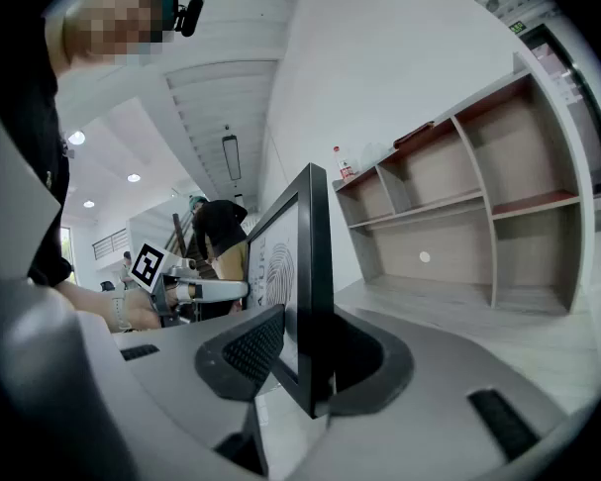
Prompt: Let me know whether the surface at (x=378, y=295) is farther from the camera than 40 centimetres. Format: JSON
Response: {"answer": true}

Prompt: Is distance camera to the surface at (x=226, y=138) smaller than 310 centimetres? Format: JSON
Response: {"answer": true}

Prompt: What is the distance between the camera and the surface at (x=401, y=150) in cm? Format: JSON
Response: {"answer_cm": 40.7}

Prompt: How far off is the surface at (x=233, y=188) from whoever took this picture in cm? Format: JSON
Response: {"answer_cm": 371.2}

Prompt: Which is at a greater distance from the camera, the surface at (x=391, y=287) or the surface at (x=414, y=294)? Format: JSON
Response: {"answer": "surface at (x=391, y=287)"}

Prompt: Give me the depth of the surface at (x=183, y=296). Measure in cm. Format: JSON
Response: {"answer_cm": 19.1}

